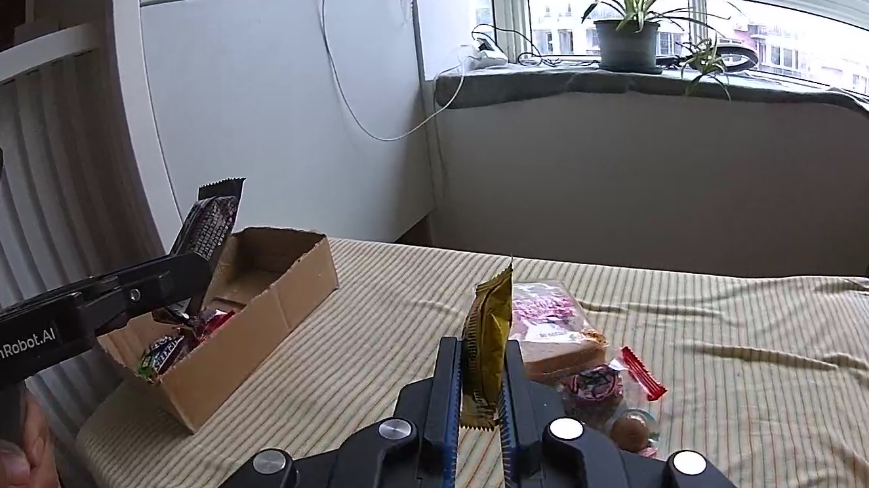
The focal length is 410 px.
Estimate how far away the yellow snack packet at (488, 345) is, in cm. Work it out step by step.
Real size ≈ 1.1 cm
Edges: (463, 342), (504, 348)
Size in the image = √((504 - 463)² + (348 - 342)²) = 41 px
Distance from the camera = focal length × real size / size in the image = 410 × 1.1 / 41 = 11.0 cm
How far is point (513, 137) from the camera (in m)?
0.82
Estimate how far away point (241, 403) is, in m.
0.28
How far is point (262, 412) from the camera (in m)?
0.28
